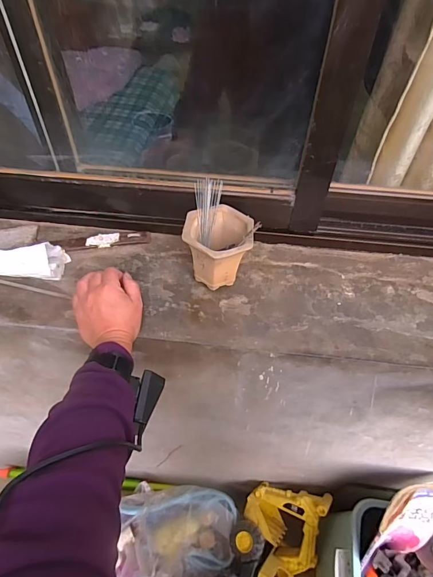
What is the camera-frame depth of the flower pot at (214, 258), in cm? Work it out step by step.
Edges: (220, 204), (220, 287)
Physical size across the line of sight ≈ 11.9 cm
Size in the image = 287 - 204 = 83 px
Focal length ≈ 360 px
Depth = focal length · physical size / size in the image = 360 · 11.9 / 83 = 51.6 cm
